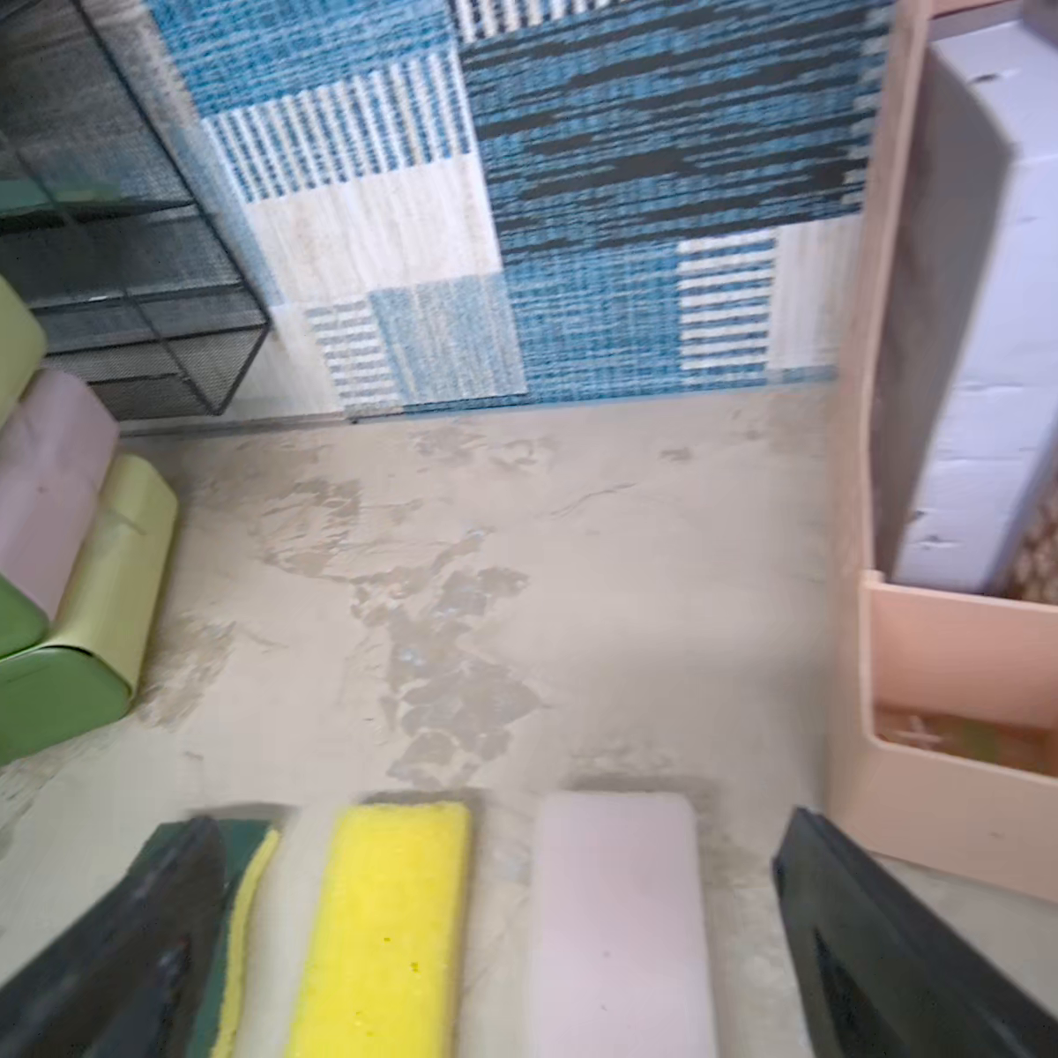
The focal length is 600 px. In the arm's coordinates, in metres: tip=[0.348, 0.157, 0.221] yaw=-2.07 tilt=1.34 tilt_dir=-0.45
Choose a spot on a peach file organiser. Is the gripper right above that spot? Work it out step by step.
Peach file organiser: pixel (1043, 732)
Spot straight below the gripper: below the image
Gap right in the image ≈ 0.199 m
Gap up in the image ≈ 0.104 m
Image right, in the arm's axes = (cos(yaw), sin(yaw)) = (cos(-2.07), sin(-2.07)) = (-0.479, -0.878)
Image up, in the arm's axes = (-sin(yaw), cos(yaw)) = (0.878, -0.479)
Move = gap right · image right + gap up · image up = 0.199 · (-0.479, -0.878) + 0.104 · (0.878, -0.479) = (-0.004, -0.225) m
Target = tip + move = (0.348, 0.157) + (-0.004, -0.225) = (0.344, -0.068) m
Length of the move = √((-0.004)² + (-0.225)²) = 0.225 m
Lined up (within 0.02 m)? 0.225 ≥ 0.02, so no
